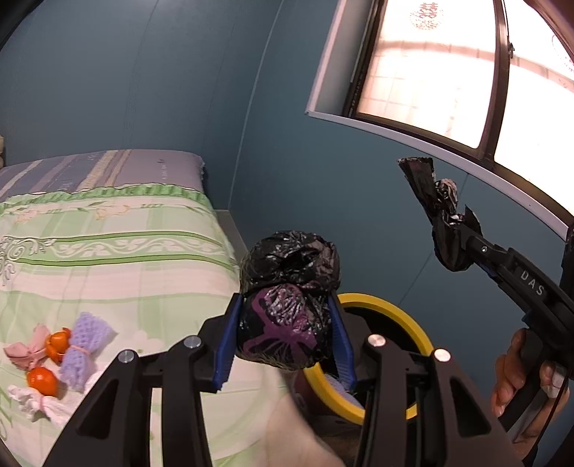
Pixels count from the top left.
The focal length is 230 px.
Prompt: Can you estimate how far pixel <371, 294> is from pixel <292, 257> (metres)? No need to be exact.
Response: around 0.52 metres

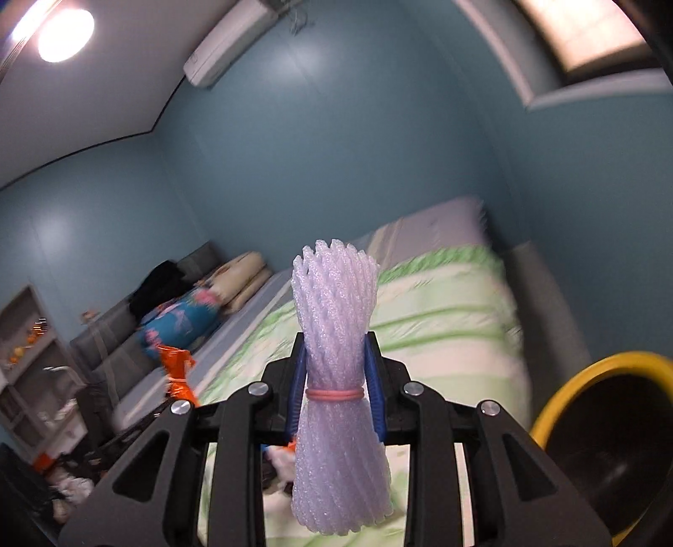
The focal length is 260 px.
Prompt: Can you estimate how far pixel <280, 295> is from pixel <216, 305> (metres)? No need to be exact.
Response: around 0.51 metres

